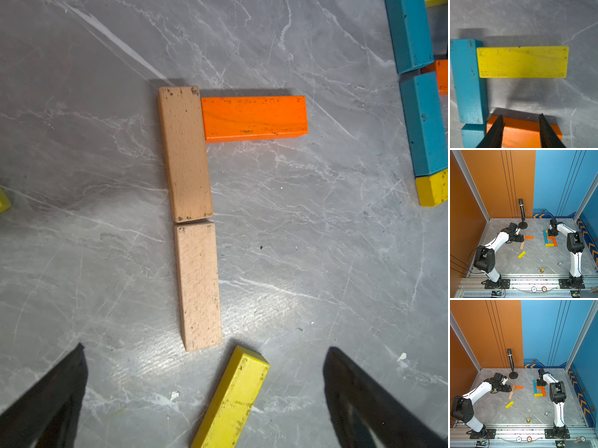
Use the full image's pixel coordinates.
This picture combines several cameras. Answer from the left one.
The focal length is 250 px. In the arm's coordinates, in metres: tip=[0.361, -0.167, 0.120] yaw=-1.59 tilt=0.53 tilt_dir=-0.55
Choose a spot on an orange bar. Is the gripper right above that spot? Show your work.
Orange bar: pixel (254, 118)
Where the gripper would land: (169, 286)
Offset right in the image ≈ 0.064 m
Offset up in the image ≈ 0.121 m
Image right, in the arm's axes = (cos(yaw), sin(yaw)) = (cos(-1.59), sin(-1.59)) = (-0.019, -1.000)
Image up, in the arm's axes = (-sin(yaw), cos(yaw)) = (1.000, -0.019)
Move = offset right × image right + offset up × image up = 0.064 × (-0.019, -1.000) + 0.121 × (1.000, -0.019) = (0.120, -0.066) m
New position = tip + move = (0.361, -0.167) + (0.120, -0.066) = (0.481, -0.233) m
Distance to move = √(0.120² + (-0.066)²) = 0.137 m
Lined up (within 0.02 m)? 0.137 ≥ 0.02, so no
